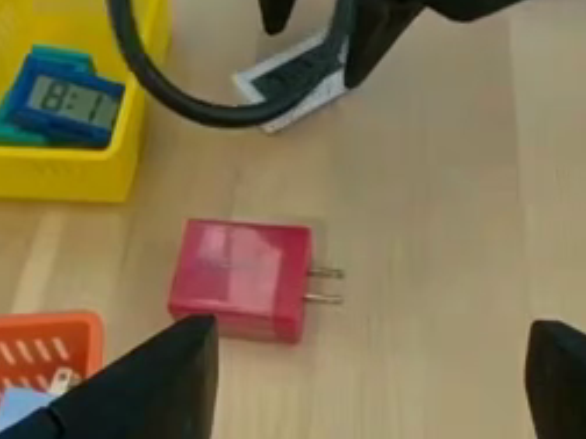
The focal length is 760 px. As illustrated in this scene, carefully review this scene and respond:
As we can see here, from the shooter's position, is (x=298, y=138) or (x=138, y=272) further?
(x=298, y=138)

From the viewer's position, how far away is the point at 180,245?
0.359 m

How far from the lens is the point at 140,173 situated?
38.4 centimetres

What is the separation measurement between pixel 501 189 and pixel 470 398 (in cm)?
10.9

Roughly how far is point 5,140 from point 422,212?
210mm

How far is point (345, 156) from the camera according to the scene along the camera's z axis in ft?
1.255

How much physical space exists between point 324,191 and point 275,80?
73mm

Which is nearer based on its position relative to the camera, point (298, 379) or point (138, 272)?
point (298, 379)

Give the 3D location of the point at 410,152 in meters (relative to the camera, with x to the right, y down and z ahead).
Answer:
(0.059, -0.034, 0.381)

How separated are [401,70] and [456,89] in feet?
0.105

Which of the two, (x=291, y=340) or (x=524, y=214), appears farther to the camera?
(x=524, y=214)

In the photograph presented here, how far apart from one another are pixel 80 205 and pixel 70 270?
37 mm

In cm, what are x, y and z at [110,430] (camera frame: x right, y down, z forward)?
(-1.7, 2.0, 7.0)

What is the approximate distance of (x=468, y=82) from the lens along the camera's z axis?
0.405m

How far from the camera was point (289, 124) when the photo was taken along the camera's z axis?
395 millimetres

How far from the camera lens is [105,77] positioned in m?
0.421

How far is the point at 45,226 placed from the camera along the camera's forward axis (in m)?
0.369

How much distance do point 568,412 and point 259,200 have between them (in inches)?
11.23

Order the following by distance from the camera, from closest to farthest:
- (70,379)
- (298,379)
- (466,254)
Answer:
1. (70,379)
2. (298,379)
3. (466,254)

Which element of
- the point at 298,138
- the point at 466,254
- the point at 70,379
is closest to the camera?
the point at 70,379

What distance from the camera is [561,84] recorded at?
40.0cm

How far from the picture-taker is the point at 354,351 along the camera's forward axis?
12.80 inches

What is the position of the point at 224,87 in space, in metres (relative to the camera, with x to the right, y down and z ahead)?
(-0.038, -0.072, 0.412)
